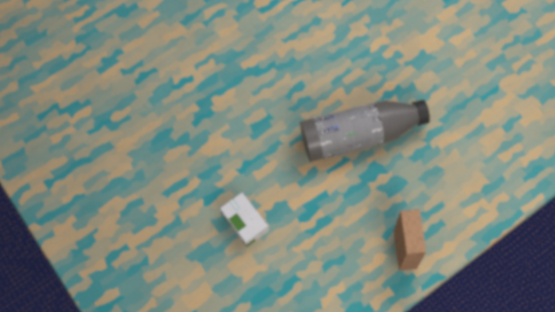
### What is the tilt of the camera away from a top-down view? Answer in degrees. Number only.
21

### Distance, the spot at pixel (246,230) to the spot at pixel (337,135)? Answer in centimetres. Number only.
15.3

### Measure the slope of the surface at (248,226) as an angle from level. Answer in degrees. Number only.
0

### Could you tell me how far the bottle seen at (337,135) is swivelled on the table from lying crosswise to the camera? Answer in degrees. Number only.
14

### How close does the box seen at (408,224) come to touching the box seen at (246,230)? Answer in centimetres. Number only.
14.7

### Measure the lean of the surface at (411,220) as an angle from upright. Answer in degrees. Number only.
90

